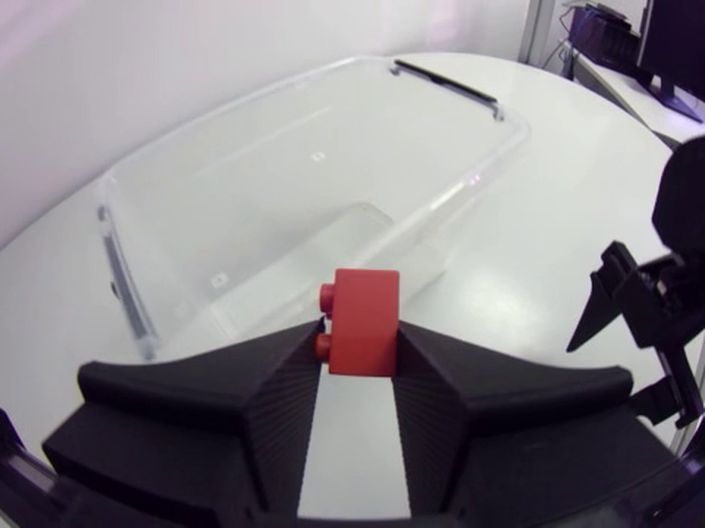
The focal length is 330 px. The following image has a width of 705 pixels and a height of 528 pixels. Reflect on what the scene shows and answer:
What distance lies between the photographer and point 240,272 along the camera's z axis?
13.78 inches

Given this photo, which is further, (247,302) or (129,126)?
(129,126)

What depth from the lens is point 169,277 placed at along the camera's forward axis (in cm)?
24.6

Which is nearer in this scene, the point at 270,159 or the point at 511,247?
the point at 270,159

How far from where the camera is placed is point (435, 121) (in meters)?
0.271

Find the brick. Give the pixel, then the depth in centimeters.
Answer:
(367,305), 10.3 centimeters

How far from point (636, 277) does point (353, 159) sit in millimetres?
297

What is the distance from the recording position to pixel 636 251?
13.81 inches

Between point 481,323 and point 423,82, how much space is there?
233mm

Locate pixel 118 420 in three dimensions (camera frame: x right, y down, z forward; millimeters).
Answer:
(-36, 25, 38)

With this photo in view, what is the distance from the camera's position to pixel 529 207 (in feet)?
1.308

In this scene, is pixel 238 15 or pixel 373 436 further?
pixel 238 15

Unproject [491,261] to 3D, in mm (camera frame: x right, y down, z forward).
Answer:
(155, -1, 350)

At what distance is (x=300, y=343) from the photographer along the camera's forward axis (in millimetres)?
79

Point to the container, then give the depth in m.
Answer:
(310, 154), 0.306 m

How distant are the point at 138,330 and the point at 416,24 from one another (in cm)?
93.0

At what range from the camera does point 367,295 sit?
104mm

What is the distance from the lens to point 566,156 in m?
0.473

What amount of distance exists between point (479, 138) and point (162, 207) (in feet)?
0.869
